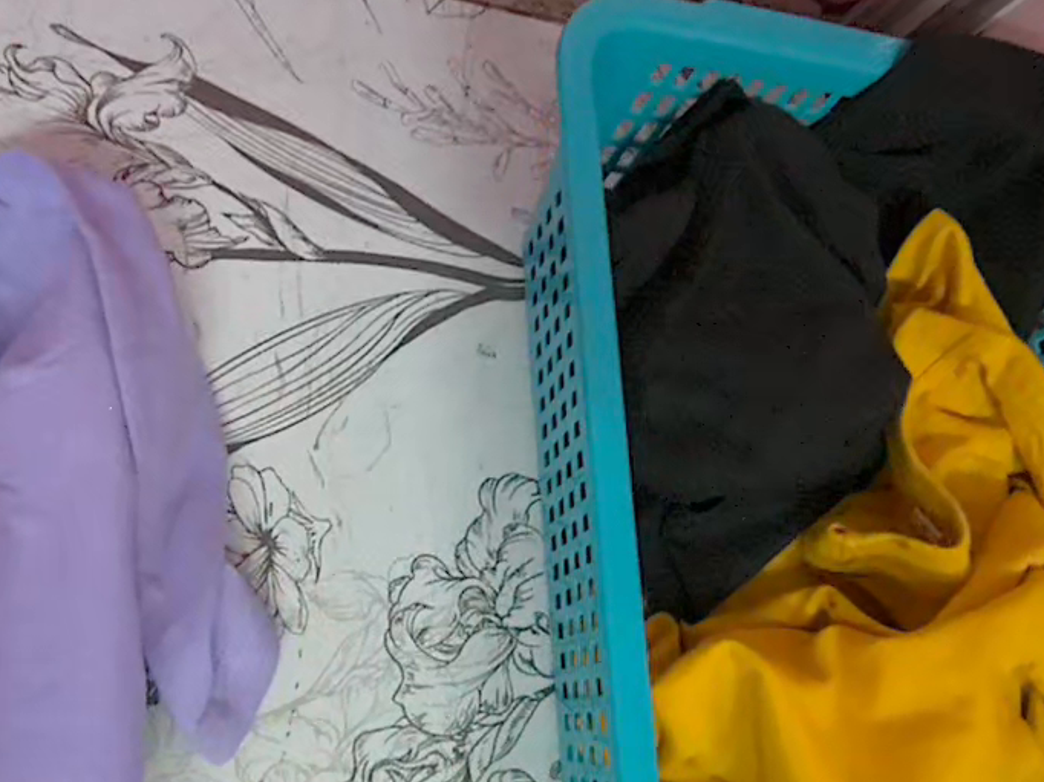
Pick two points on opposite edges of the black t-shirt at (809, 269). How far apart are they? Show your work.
Real size ≈ 12.4 cm
Endpoints: (675, 124), (910, 378)
Apparent size = √((910 - 675)² + (378 - 124)²) = 346 px
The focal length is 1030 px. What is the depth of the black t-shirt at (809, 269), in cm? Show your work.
Distance from the camera = focal length · real size / apparent size = 1030 · 12.4 / 346 = 36.9 cm
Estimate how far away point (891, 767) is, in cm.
32.7
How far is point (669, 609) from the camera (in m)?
0.377
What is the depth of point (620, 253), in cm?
36.9
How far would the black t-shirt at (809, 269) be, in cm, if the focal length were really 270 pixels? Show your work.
Distance from the camera = focal length · real size / apparent size = 270 · 12.4 / 346 = 9.7 cm
